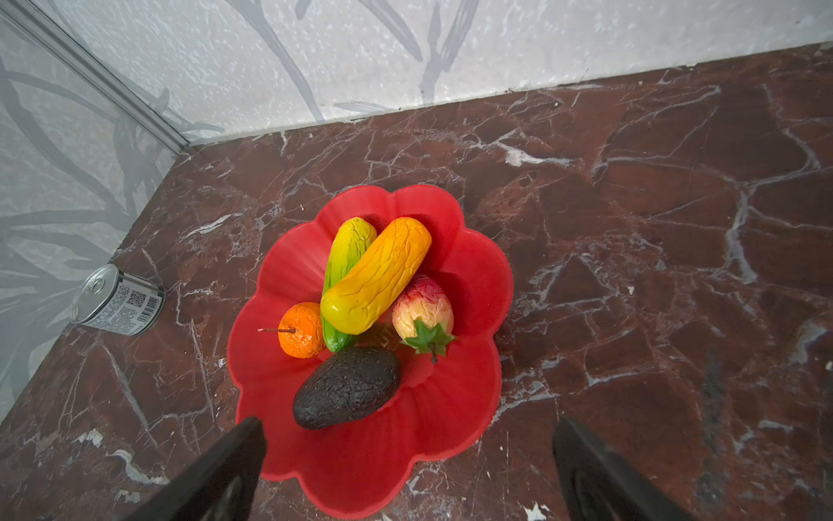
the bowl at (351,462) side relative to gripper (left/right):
left
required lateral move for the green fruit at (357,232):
left
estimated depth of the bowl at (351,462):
21.7cm
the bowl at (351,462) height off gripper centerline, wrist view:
13.4cm down
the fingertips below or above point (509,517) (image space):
above
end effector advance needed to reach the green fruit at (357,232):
20.0cm
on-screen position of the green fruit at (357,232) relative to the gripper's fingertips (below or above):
above
